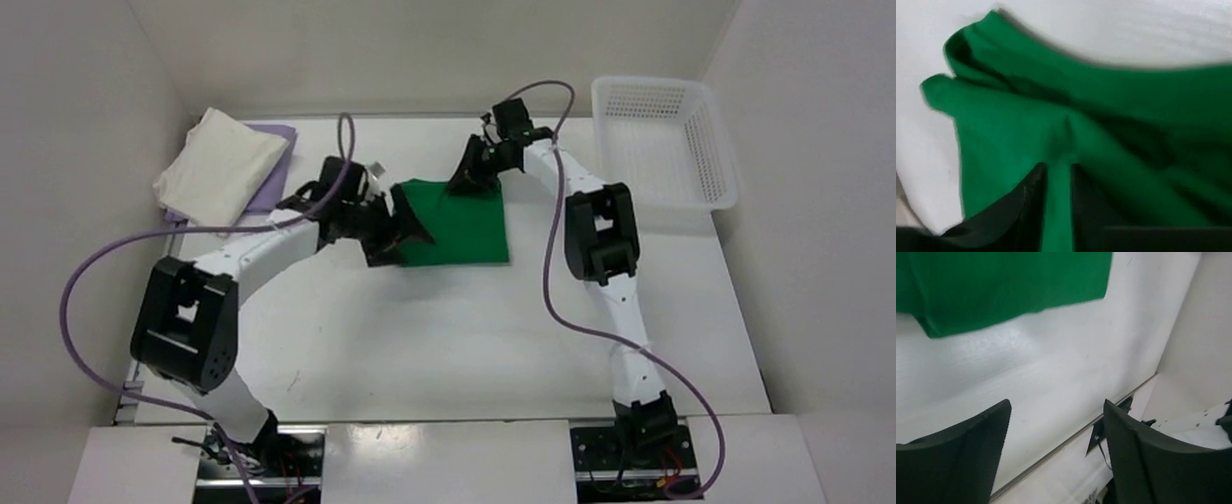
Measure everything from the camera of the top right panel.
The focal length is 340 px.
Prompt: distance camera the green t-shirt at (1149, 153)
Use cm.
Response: 12.7 cm

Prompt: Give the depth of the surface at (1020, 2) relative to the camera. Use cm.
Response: 15.8 cm

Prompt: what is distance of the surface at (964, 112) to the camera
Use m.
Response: 0.191 m

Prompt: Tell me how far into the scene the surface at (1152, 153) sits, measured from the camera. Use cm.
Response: 12.6 cm

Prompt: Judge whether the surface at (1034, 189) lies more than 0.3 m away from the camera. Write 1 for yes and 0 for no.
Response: 0

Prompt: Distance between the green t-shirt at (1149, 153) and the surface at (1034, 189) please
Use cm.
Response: 4.6 cm

